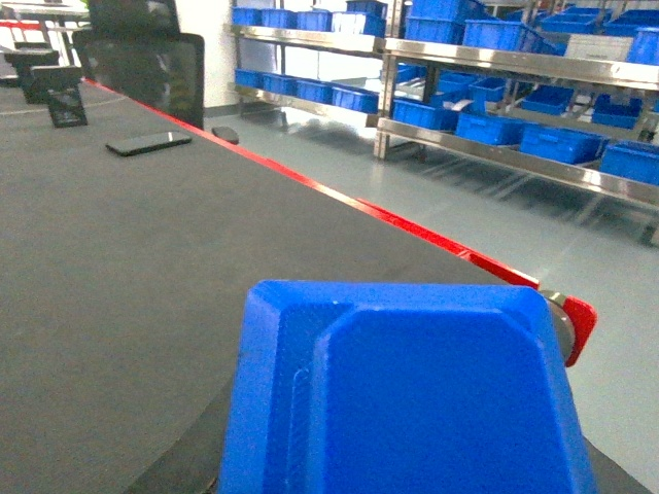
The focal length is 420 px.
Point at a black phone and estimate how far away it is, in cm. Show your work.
Pixel: (149, 142)
Opposite edges: (110, 151), (189, 135)
Apparent size = sqrt((189 - 110)^2 + (151 - 135)^2) = 81 px
True size: about 17.2 cm
Depth = focal length * true size / apparent size = 420 * 17.2 / 81 = 89.2 cm
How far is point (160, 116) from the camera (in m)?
1.127
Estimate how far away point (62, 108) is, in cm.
98.6
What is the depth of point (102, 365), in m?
0.360
